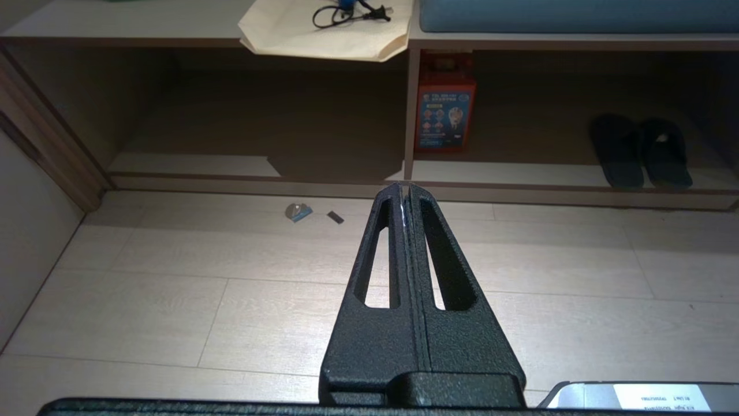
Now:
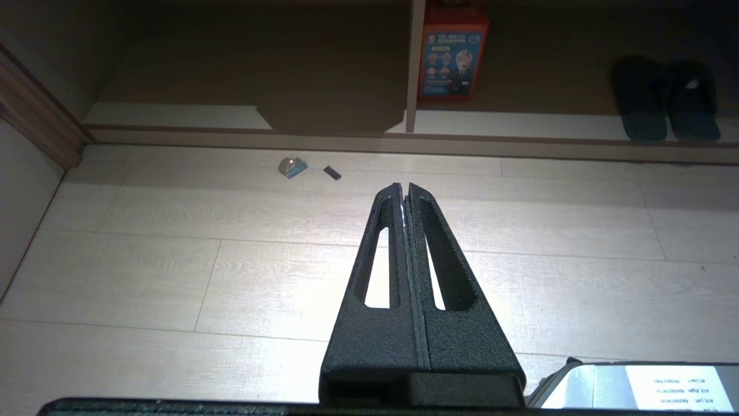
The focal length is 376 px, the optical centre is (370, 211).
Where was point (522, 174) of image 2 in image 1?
[514, 219]
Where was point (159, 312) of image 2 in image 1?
[164, 348]
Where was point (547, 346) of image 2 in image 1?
[545, 383]
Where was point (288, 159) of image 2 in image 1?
[295, 205]
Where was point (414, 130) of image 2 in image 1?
[412, 178]
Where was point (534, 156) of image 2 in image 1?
[524, 202]
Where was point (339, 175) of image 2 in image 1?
[342, 220]
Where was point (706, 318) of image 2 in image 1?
[700, 354]
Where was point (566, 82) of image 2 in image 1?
[549, 137]
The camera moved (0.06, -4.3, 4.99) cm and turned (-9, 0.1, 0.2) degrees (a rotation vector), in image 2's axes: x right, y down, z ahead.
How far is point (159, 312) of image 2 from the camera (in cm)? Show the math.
In image 1: (164, 348)
Lens distortion: small
Without the rotation = (164, 348) rotated by (9, -0.1, -0.2) degrees = (172, 285)
Disparity in y = 285 − 312 = -27 px
Pixels from centre = 285 − 211 = 74 px
Depth = (focal length × move down − pixels from centre × move ahead) / disparity = (376 × (-4.3) − 74 × 4.99) / (-27) = (-1616.8 − 369.26) / (-27) = -1986.06 / (-27) = 73.6 cm
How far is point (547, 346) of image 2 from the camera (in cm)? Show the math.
In image 1: (545, 383)
Lens distortion: small
Without the rotation = (545, 383) rotated by (9, -0.1, -0.2) degrees = (535, 315)
Disparity in y = 315 − 346 = -31 px
Pixels from centre = 315 − 211 = 104 px
Depth = (focal length × move down − pixels from centre × move ahead) / disparity = (376 × (-4.3) − 104 × 4.99) / (-31) = (-1616.8 − 518.96) / (-31) = -2135.76 / (-31) = 68.9 cm
